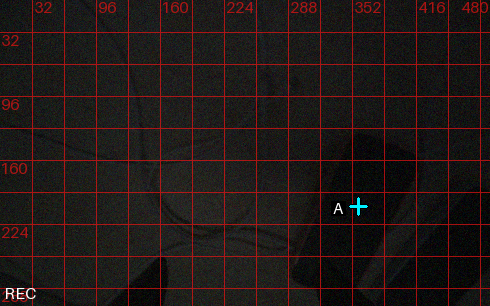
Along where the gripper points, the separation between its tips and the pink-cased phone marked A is 0.063 m.
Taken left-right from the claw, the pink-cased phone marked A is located 0.107 m to the right.
